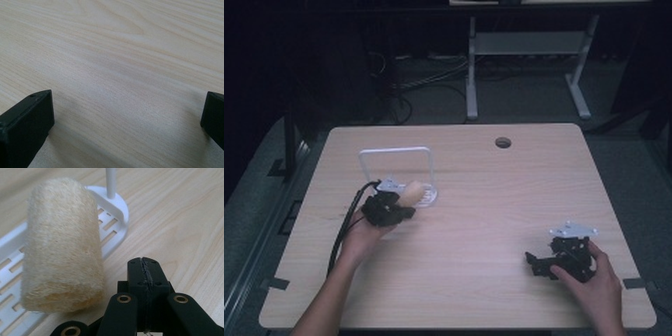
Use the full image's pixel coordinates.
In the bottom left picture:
[request] Could you tell me how long the pale beige loofah roll at pixel (60, 246) is in the real world in centimetres?
[reply] 8.8 centimetres.
[request] width of the pale beige loofah roll at pixel (60, 246) in centimetres?
[reply] 4.4 centimetres.
